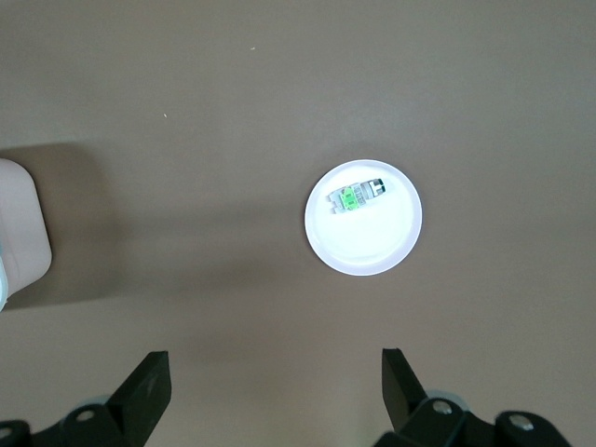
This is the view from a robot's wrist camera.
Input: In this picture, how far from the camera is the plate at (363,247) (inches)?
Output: approximately 23.2 in
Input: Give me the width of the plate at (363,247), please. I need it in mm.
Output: approximately 187 mm
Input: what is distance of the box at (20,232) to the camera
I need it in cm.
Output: approximately 50.3 cm
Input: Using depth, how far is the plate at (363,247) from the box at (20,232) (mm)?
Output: approximately 506 mm
